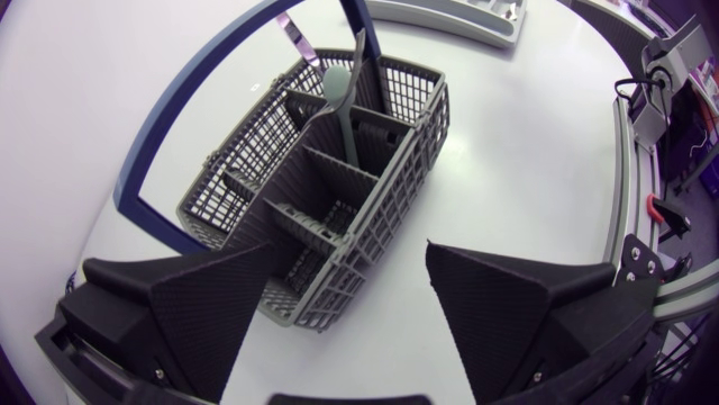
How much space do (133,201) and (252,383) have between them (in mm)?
249

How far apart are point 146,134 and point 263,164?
0.177 meters

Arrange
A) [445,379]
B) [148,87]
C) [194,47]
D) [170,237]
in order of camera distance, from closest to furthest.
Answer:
[170,237] < [445,379] < [148,87] < [194,47]

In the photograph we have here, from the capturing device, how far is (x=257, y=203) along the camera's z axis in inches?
6.93

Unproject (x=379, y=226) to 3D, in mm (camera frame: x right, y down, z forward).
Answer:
(21, 30, 177)

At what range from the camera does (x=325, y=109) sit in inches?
7.61

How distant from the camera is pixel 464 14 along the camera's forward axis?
389 millimetres

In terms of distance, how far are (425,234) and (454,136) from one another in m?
0.130

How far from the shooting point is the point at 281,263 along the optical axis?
9.07 inches

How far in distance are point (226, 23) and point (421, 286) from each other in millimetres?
757

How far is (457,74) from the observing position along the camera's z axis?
341 mm

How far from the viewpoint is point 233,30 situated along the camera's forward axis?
0.100m

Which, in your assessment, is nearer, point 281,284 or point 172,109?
point 172,109

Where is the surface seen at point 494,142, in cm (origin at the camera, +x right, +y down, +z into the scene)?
(18.0, -5.1, 27.6)

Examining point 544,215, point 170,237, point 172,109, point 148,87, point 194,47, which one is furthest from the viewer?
point 194,47

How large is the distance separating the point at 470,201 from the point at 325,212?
0.155 metres

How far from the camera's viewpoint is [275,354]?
0.222 metres

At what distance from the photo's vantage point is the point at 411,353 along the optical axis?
0.197m

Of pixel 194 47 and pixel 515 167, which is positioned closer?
pixel 515 167

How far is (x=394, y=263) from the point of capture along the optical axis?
0.797ft

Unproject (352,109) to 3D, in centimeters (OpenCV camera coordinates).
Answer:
(0.3, -6.1, 20.5)

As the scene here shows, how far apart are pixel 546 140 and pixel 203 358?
379 millimetres

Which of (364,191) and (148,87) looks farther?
(148,87)
